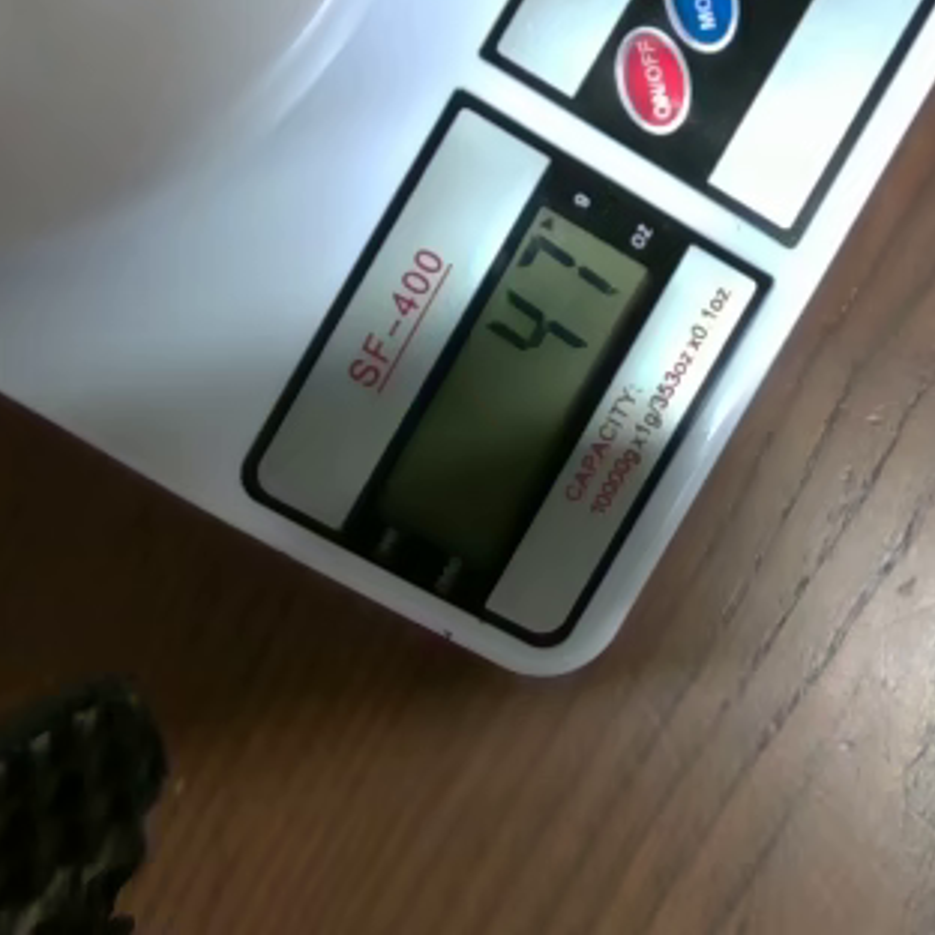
### Hey, how wide's the display? A rough figure will do.
21 millimeters

### What would a ruler say the display is, lengthwise? A rough figure will do.
53 millimeters

### Depth reading at the white scale? A rough figure will do.
145 millimeters

